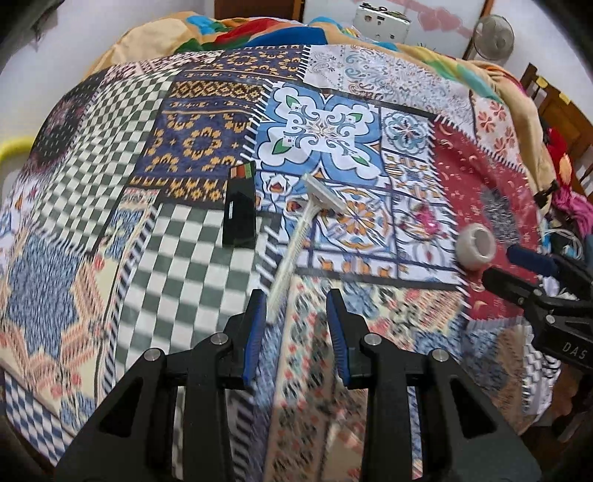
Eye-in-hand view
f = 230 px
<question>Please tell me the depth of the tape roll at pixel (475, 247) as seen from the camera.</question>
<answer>approx. 146 millimeters</answer>
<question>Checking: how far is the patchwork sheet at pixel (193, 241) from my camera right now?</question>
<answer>approx. 151 millimeters</answer>
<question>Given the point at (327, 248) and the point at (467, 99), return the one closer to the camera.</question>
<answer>the point at (327, 248)</answer>
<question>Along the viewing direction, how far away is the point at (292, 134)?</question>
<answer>approx. 202 millimeters</answer>
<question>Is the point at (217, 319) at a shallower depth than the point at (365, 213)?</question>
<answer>yep</answer>
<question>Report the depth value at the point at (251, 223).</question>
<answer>approx. 158 millimeters</answer>
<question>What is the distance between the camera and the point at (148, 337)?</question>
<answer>approx. 116 millimeters</answer>
